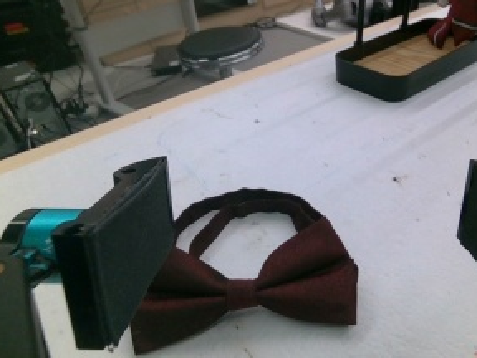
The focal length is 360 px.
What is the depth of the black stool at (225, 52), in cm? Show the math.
Actual span ≈ 27.5 cm
Opposite edges: (178, 52), (257, 52)
Span in the image = 257 - 178 = 79 px
Depth = focal length · actual span / span in the image = 360 · 27.5 / 79 = 125.3 cm
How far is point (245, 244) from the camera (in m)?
0.24
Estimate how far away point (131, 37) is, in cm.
175.3
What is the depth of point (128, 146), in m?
0.35
